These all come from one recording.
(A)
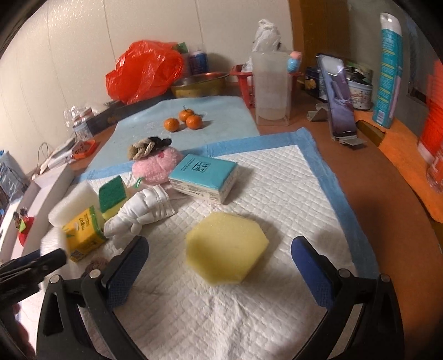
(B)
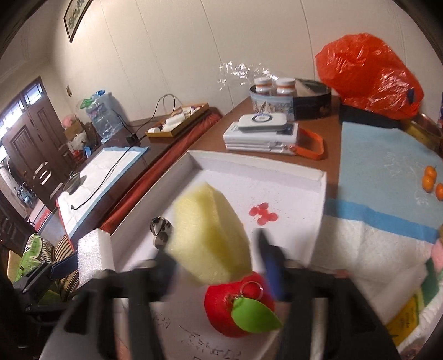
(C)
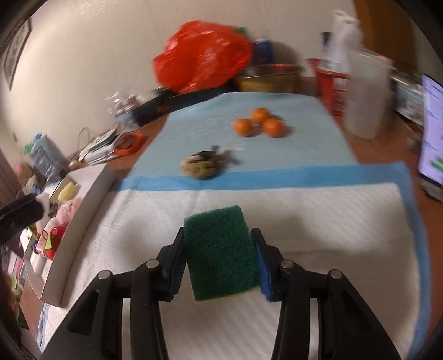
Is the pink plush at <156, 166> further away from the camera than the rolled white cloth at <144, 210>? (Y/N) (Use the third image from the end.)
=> Y
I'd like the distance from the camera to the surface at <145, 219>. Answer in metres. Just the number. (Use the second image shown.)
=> 0.270
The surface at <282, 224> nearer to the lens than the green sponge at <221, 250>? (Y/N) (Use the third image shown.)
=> N
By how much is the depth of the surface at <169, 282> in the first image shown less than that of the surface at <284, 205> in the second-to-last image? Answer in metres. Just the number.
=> 0.091
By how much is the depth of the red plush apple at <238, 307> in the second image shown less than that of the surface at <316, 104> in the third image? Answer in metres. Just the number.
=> 0.197
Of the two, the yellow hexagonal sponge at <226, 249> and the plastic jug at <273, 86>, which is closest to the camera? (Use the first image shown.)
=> yellow hexagonal sponge
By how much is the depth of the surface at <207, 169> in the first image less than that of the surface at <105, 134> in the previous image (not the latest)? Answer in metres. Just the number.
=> 1.035
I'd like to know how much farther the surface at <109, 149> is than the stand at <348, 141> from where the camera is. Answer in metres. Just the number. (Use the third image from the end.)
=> 0.121
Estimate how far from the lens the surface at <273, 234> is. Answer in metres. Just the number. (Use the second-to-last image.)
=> 0.204
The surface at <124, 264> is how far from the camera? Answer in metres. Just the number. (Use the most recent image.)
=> 0.172
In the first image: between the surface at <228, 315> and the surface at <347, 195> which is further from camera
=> surface at <347, 195>
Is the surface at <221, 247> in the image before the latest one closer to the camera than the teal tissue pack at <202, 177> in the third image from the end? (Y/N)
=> Y
